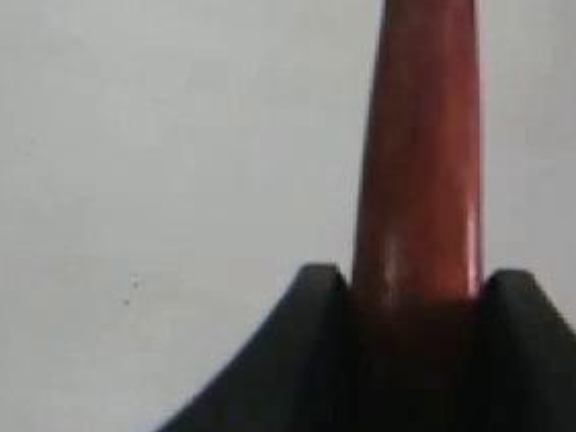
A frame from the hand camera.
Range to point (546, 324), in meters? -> 0.10 m
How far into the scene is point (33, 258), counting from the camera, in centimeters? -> 30 cm
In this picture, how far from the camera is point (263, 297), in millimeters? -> 296 mm
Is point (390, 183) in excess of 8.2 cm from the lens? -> yes
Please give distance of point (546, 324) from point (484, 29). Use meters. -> 0.17 m
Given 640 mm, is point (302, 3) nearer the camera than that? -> yes
